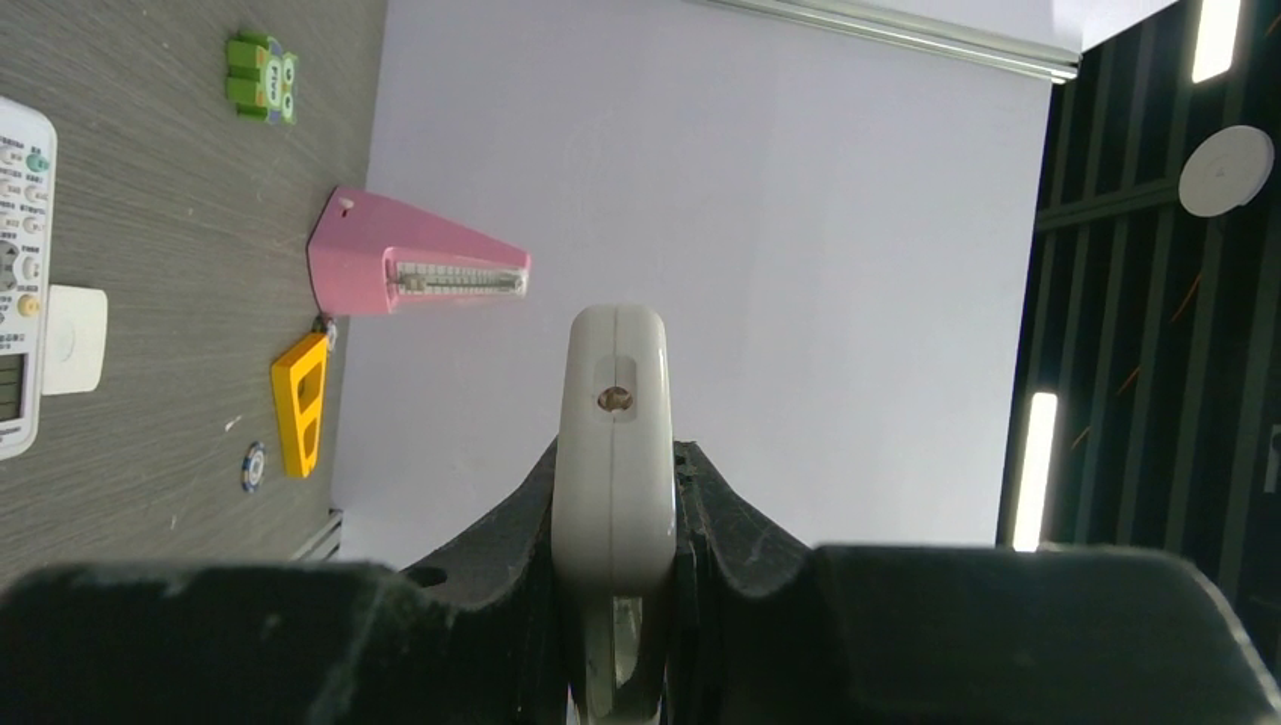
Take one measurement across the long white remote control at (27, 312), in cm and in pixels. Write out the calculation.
Actual size ≈ 12.9 cm
Edges: (27, 107), (27, 447)
Size in pixels = 447 − 107 = 340 px
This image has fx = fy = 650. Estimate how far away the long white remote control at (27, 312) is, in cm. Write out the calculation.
Distance from the camera = focal length × actual size / size in pixels = 650 × 12.9 / 340 = 24.7 cm
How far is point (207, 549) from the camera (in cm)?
46.2
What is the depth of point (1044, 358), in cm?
237.7
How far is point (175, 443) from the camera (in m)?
0.403
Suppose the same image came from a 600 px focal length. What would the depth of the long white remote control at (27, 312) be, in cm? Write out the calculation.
Distance from the camera = focal length × actual size / size in pixels = 600 × 12.9 / 340 = 22.8 cm
